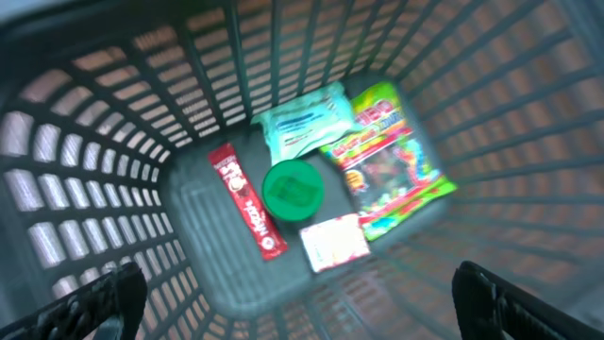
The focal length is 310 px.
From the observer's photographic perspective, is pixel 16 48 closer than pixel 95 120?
Yes

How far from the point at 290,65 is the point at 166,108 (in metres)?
0.128

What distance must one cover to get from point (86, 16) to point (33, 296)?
15.1 centimetres

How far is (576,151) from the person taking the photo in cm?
25.9

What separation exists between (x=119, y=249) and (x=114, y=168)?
8.0 centimetres

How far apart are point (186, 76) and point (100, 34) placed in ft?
0.254

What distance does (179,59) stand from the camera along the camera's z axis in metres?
0.232

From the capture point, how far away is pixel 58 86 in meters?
0.195

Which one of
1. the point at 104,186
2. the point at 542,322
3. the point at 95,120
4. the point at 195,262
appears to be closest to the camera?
the point at 542,322

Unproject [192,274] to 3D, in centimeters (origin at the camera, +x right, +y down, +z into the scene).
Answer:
(-12.9, 12.0, 35.6)

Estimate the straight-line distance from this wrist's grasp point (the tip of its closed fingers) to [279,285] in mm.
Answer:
306

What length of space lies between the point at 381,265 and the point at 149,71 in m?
0.300

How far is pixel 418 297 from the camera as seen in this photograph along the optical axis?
25.9 cm

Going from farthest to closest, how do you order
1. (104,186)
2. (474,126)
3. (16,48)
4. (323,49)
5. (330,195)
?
(330,195)
(474,126)
(323,49)
(104,186)
(16,48)

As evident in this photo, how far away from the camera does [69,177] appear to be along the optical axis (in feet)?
0.718

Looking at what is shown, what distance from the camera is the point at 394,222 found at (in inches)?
15.24

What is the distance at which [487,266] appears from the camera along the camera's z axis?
256 mm

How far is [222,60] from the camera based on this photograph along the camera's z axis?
0.847 feet

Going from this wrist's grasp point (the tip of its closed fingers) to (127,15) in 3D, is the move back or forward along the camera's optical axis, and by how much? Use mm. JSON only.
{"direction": "forward", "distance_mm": 84}

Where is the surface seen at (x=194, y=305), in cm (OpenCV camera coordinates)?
(-11.5, 14.2, 32.3)

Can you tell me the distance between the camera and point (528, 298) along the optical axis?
0.227 feet

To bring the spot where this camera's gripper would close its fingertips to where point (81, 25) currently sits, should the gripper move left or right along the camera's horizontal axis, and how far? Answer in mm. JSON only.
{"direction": "left", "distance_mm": 124}

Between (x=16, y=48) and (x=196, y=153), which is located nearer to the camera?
(x=16, y=48)

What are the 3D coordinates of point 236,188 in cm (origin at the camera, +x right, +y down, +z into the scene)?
(-8.4, 2.2, 38.9)

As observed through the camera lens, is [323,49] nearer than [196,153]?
Yes

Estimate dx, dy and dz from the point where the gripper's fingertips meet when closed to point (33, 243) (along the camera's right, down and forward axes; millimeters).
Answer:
(-148, 6, 72)
